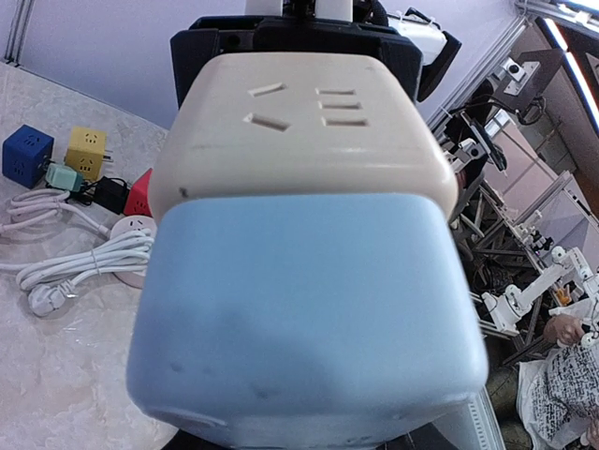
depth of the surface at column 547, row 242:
2951 mm.
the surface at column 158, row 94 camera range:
654 mm.
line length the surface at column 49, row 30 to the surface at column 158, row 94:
333 mm.
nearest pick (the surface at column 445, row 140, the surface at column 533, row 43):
The surface at column 445, row 140.
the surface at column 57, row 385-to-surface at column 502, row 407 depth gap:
512 mm.
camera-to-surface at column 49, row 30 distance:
506 mm.
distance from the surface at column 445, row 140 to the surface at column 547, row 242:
3197 mm.
